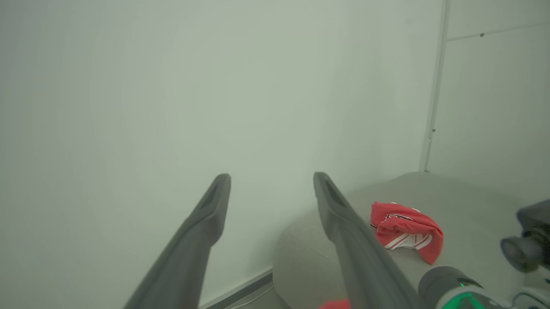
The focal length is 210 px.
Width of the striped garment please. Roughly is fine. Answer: 4 in
